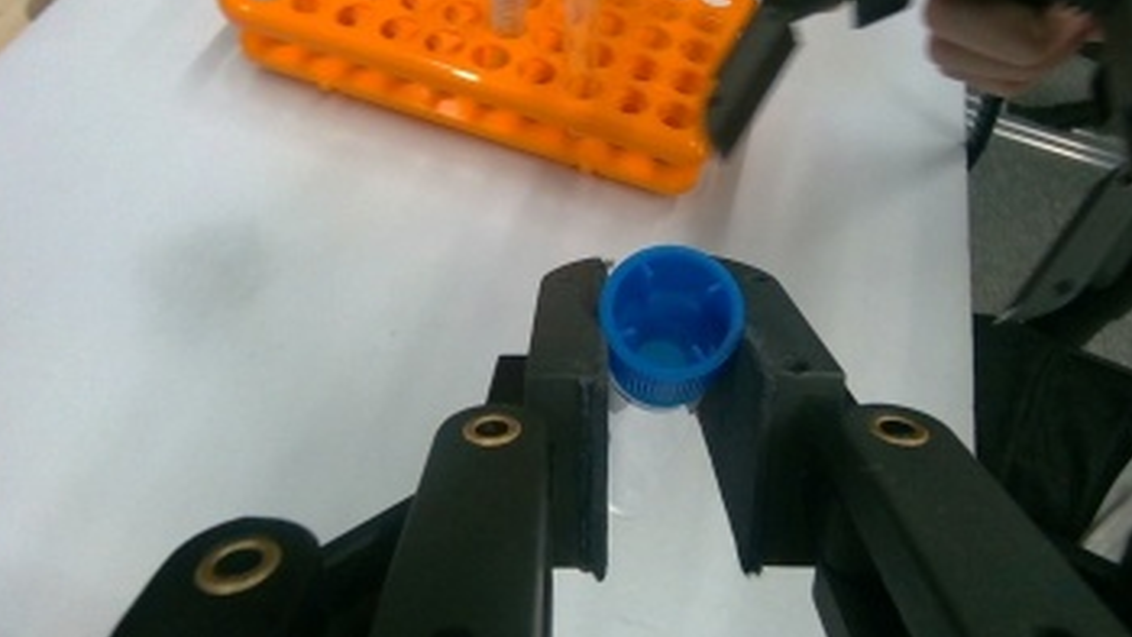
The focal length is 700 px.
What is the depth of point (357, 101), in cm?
35.9
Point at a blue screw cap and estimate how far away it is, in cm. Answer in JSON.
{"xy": [671, 318], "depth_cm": 9.6}
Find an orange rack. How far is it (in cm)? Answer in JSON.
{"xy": [389, 27], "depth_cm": 32.8}
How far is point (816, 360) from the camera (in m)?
0.079
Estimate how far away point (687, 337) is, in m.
0.097
